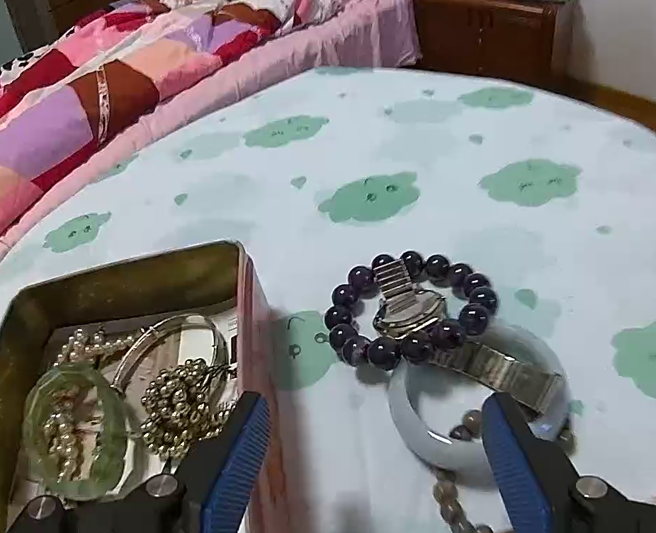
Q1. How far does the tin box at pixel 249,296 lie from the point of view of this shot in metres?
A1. 0.185

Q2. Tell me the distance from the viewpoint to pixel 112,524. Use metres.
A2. 0.068

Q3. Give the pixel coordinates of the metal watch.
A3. 483,367

